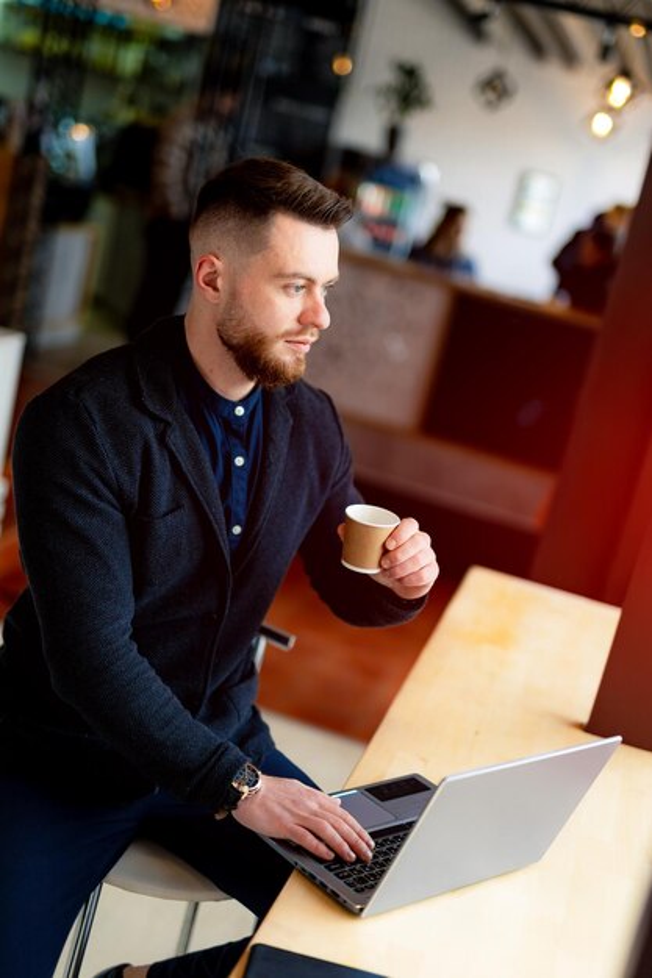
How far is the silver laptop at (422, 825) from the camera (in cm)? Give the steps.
Opposite edges: (266, 839), (615, 751)
Actual span: about 36.6 cm
Span in the image = sqrt((615 - 266)^2 + (839 - 751)^2) = 360 px
Focal length: about 1230 px
Depth = focal length * actual span / span in the image = 1230 * 36.6 / 360 = 125.0 cm
